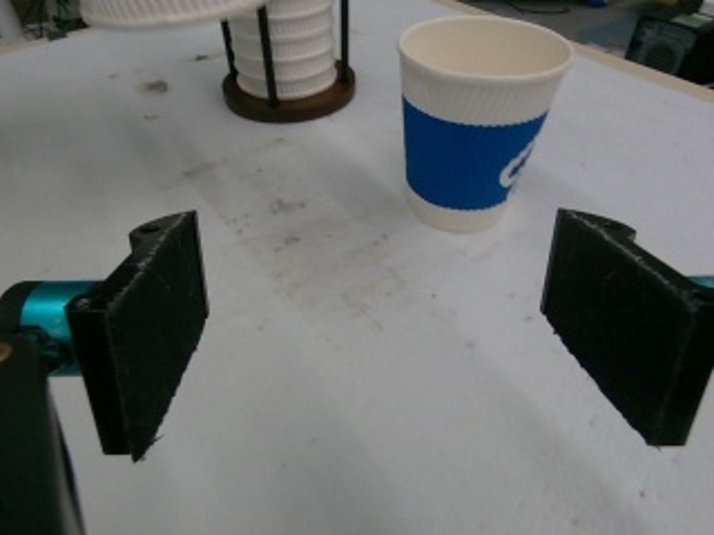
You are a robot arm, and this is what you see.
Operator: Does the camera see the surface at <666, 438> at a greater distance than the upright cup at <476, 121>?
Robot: No
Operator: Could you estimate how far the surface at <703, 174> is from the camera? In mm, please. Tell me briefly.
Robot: The distance between the lens and the surface at <703, 174> is 311 mm.
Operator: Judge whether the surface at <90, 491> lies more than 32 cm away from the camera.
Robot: No
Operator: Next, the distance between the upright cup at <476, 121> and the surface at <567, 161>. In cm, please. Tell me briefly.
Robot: The Euclidean distance from the upright cup at <476, 121> to the surface at <567, 161> measures 13.7 cm.
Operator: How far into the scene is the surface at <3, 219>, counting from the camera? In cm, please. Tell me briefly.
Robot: Along the camera's viewing axis, the surface at <3, 219> is 28.0 cm out.
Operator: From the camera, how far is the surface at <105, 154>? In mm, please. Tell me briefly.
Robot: Along the camera's viewing axis, the surface at <105, 154> is 331 mm out.
